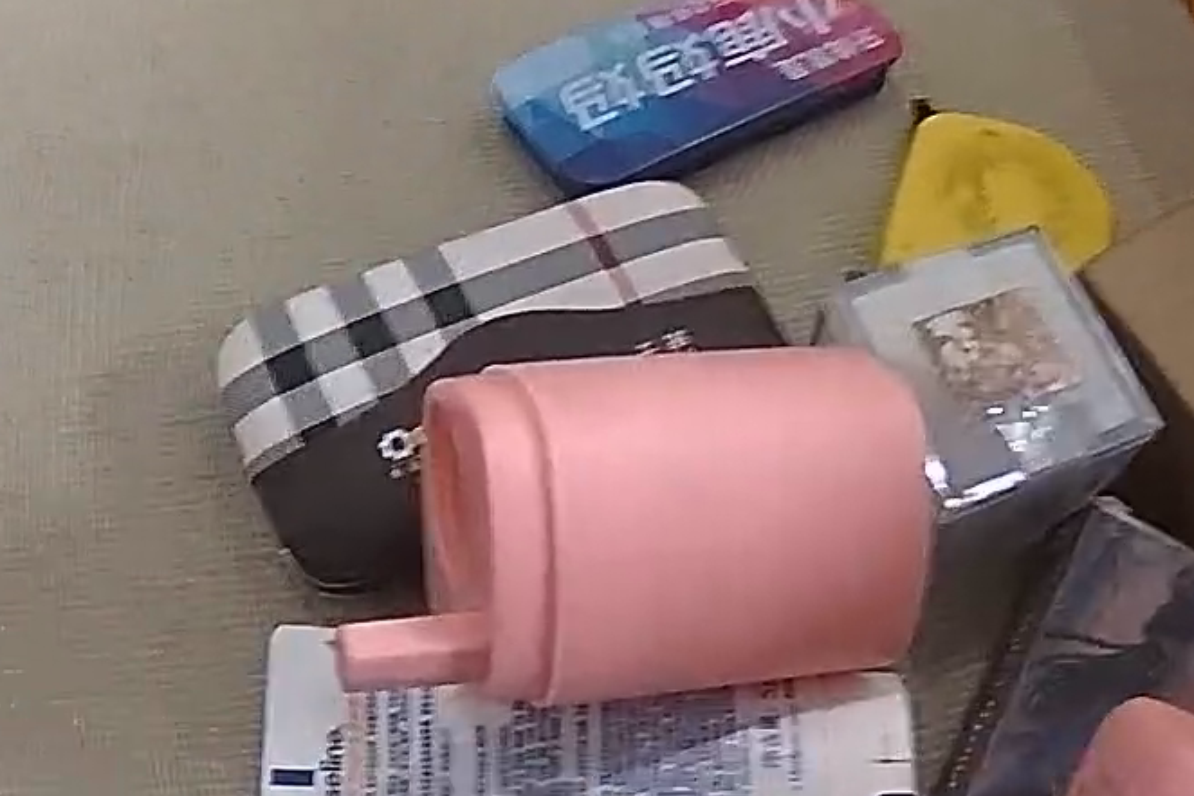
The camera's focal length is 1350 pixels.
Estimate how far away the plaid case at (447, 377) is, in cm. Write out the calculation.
True span ≈ 10.1 cm
Opposite edges: (258, 502), (708, 207)
Span in the image = √((708 - 258)² + (502 - 207)²) = 538 px
Depth = focal length · true span / span in the image = 1350 · 10.1 / 538 = 25.3 cm
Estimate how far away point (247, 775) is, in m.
0.216
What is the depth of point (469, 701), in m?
0.220
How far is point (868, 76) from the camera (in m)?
0.288
